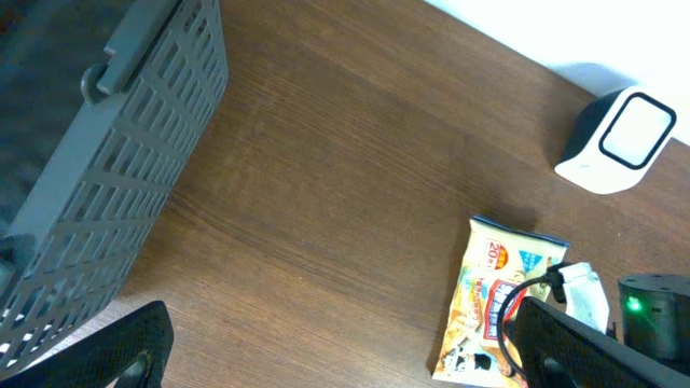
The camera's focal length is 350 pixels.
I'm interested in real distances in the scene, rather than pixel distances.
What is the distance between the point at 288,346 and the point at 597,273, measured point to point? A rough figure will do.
0.45 m

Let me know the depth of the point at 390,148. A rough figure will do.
0.48 m

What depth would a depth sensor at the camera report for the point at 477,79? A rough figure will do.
0.50 m

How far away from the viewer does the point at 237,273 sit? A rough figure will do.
0.44 m

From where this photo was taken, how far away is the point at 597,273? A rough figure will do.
0.50 m

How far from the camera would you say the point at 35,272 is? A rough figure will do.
0.21 m

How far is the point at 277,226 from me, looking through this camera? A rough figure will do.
0.45 m

